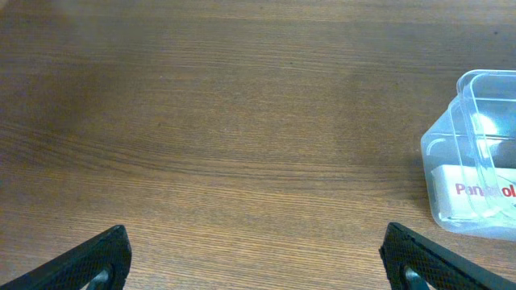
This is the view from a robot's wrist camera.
How far do I need to slide sideways to line up with the container located at <468, 142>?
(a) 17.2 cm to the right (b) 17.2 cm to the left
=> (a)
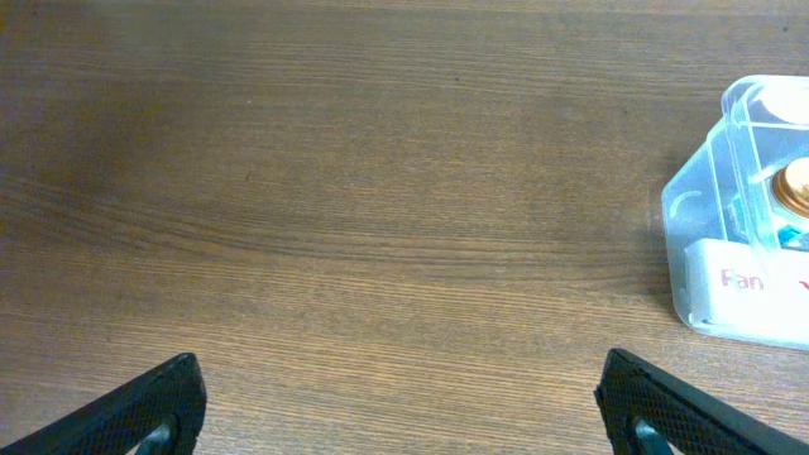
How far do I need to slide sideways to line up with the container located at <723, 286>?
(a) 19.5 cm to the left (b) 19.5 cm to the right
=> (b)
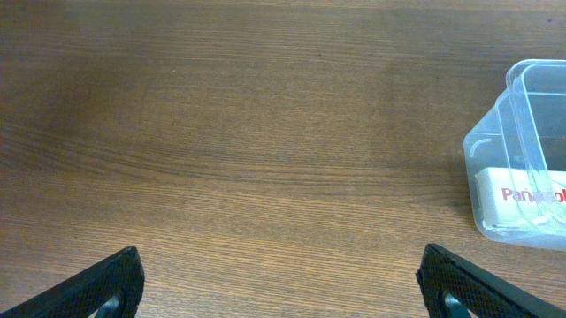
How far do I need to slide sideways to line up with the container located at <517, 222>?
(a) 20.1 cm to the left (b) 20.1 cm to the right
=> (b)
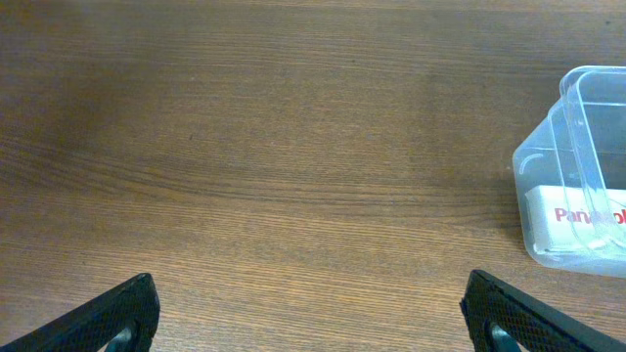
How far do I need to slide sideways to line up with the container located at <563, 211>?
(a) 20.0 cm to the right (b) 20.0 cm to the left
=> (a)
